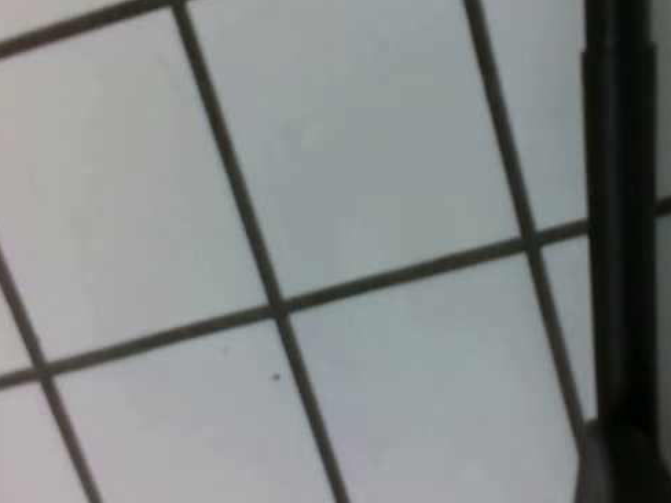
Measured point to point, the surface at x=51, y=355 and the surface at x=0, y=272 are 1.4 centimetres apart.
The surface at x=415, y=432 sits 12.7 centimetres from the camera.
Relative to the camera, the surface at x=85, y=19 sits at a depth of 11.6 centimetres.
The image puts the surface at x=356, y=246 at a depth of 11.9 centimetres.
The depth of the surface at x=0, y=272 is 12.5 centimetres.
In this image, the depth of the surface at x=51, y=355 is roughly 12.7 centimetres.
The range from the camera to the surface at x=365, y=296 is 12.2 centimetres.
